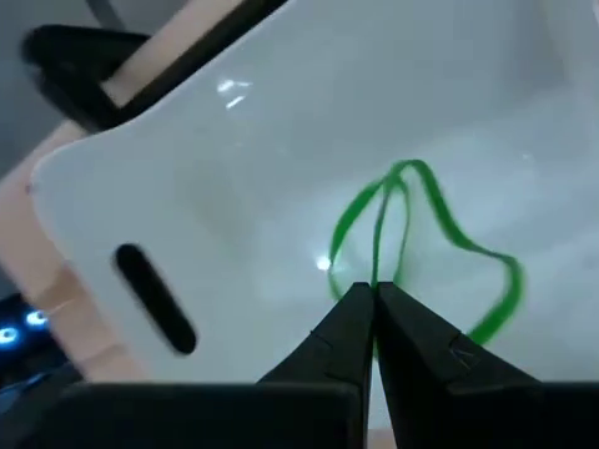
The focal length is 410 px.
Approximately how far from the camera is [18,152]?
64.57 inches

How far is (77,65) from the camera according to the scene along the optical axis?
0.21m

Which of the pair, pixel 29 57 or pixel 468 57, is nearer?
pixel 468 57

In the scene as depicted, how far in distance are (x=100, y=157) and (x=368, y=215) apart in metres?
0.12

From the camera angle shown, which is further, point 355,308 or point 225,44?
point 225,44

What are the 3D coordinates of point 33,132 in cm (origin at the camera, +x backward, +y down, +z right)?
(-157.2, -33.7, -97.4)

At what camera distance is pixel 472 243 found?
0.18 m

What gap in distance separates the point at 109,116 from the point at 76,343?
0.716 ft

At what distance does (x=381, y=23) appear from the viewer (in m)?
0.17

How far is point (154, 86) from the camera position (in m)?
0.20

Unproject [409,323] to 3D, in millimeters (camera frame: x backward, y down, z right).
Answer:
(-77, 19, 22)

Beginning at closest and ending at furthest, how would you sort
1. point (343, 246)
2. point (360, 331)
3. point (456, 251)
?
point (360, 331), point (456, 251), point (343, 246)

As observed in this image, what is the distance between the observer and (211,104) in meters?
0.20

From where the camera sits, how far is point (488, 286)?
186mm

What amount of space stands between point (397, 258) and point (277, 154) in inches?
3.15

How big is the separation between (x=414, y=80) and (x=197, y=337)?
0.506 feet

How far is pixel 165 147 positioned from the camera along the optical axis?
21.1 centimetres

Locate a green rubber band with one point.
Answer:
(342, 228)
